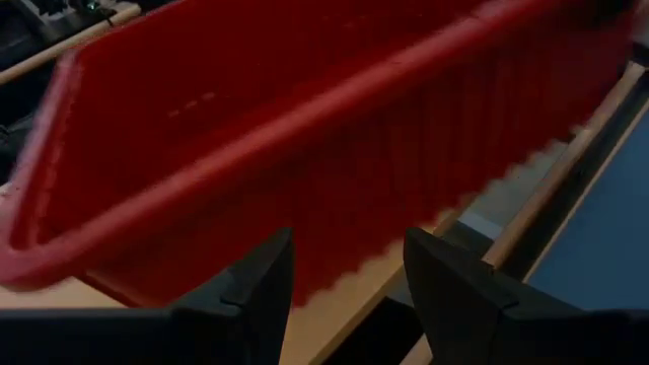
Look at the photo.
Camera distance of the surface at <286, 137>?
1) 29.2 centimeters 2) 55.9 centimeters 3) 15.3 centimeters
3
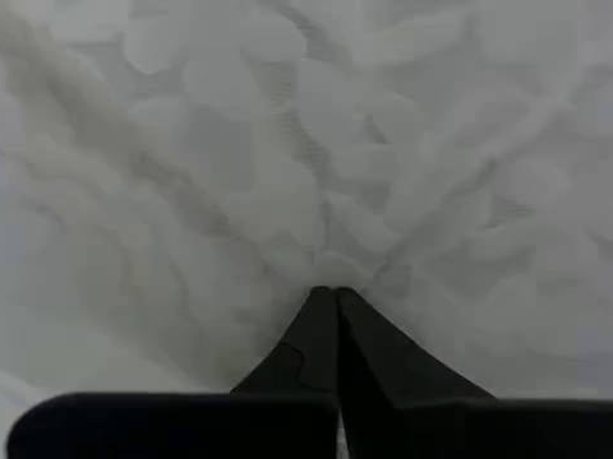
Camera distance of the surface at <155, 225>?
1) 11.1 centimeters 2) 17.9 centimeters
1
